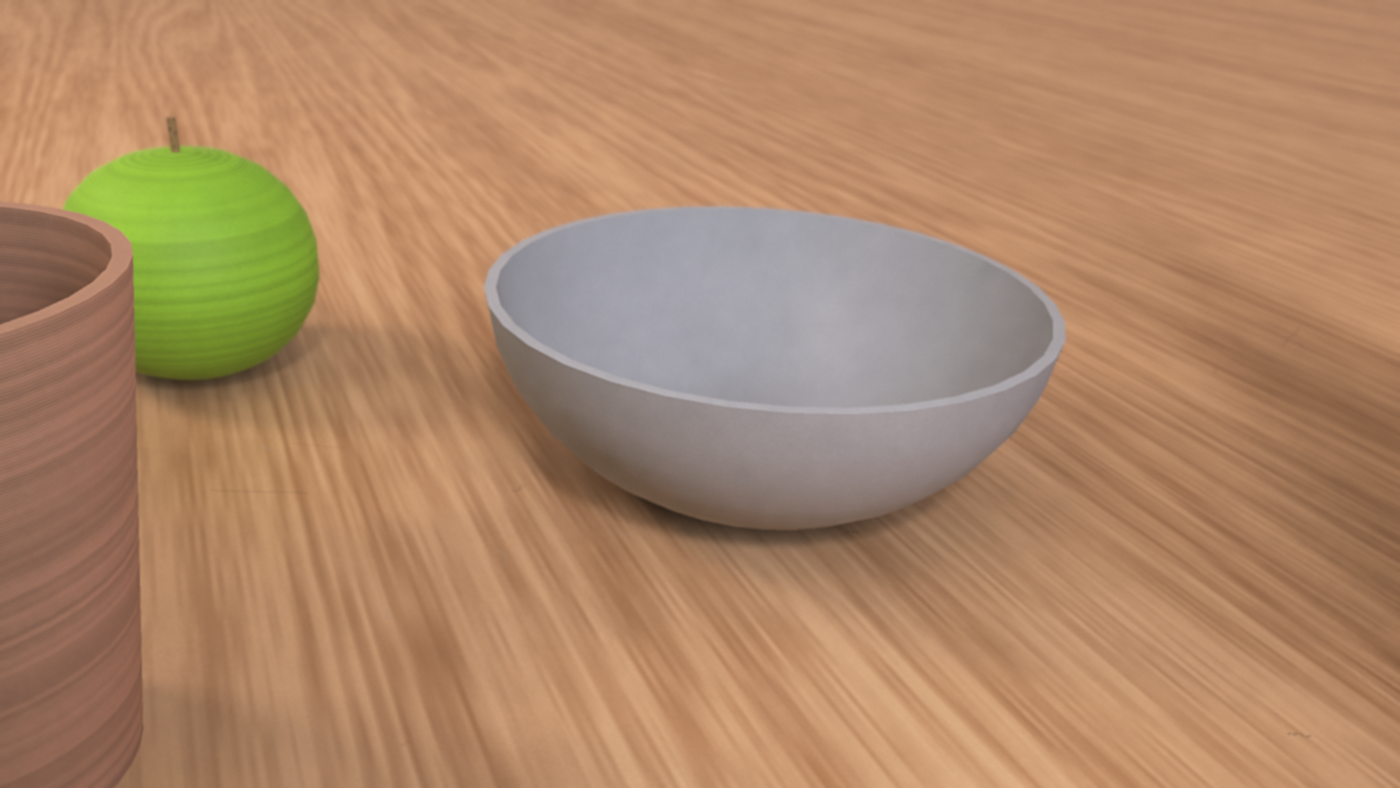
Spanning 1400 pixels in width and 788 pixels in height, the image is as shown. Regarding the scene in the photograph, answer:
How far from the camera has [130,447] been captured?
189 mm

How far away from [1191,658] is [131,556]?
222 millimetres

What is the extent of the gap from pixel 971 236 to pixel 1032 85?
0.474m

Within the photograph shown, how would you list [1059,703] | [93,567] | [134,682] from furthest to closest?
[1059,703]
[134,682]
[93,567]

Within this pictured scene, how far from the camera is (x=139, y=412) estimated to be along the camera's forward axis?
0.336 meters

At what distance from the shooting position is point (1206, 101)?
0.939 m

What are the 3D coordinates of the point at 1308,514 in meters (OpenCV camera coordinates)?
(0.173, 0.034, 0.323)

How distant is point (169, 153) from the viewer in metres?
0.336

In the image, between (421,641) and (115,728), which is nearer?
(115,728)

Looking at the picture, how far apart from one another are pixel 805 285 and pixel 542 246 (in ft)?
0.301

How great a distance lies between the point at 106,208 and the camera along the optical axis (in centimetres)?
31.8

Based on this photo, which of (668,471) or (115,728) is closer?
(115,728)

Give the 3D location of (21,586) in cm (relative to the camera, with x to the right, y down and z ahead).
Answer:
(-10.2, 2.9, 17.0)

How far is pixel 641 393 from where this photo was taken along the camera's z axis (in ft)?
0.801

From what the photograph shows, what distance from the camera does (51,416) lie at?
0.164 m

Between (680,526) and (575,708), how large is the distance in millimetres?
74

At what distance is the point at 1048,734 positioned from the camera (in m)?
0.233

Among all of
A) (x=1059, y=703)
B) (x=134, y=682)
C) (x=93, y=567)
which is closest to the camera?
(x=93, y=567)

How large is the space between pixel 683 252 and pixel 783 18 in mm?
977

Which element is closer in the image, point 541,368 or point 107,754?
point 107,754

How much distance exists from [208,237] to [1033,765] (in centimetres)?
25.6

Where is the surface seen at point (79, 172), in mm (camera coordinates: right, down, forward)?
(-306, -109, 558)

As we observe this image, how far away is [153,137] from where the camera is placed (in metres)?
0.628
